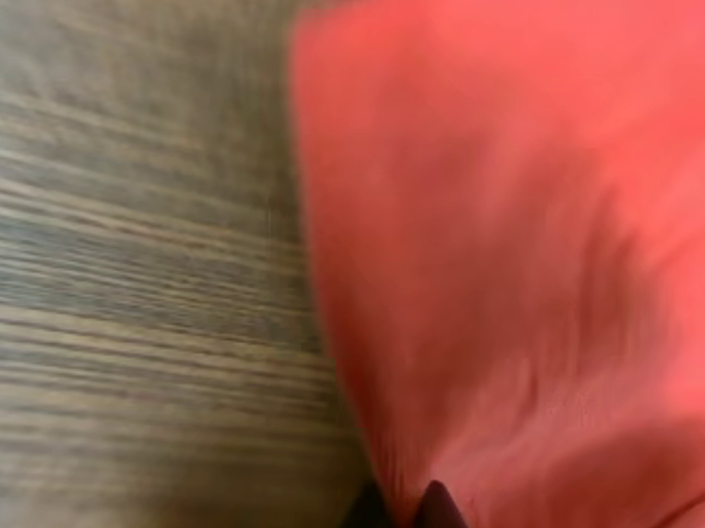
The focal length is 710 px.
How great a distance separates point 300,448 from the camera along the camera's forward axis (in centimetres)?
14.5

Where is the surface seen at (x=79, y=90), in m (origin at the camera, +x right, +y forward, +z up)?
(-0.046, 0.124, 0.030)

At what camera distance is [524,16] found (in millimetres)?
143

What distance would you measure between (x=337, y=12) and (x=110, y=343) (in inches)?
2.93

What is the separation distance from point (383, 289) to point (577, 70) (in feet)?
0.21

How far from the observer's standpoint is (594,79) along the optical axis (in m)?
0.15

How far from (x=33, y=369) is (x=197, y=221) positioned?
1.52 inches

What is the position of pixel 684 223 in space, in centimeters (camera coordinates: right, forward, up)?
(8.0, 16.5, 1.0)

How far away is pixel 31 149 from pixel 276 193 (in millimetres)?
42

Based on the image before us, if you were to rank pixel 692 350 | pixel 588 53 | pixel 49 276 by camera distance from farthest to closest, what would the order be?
pixel 692 350, pixel 588 53, pixel 49 276

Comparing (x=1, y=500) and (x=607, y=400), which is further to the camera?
(x=607, y=400)

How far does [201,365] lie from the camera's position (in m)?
0.14

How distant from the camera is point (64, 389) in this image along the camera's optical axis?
0.430 feet

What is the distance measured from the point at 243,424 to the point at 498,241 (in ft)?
0.21

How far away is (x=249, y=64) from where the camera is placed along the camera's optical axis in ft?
0.43

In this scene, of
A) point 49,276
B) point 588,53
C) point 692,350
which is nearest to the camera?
point 49,276

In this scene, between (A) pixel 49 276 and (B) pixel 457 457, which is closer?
(A) pixel 49 276

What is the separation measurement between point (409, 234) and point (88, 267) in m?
0.06

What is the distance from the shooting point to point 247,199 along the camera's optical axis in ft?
0.44

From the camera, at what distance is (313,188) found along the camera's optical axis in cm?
13.8

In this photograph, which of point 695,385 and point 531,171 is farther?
point 695,385

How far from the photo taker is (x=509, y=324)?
152mm

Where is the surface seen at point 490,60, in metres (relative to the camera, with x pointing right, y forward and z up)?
(0.028, 0.143, 0.042)
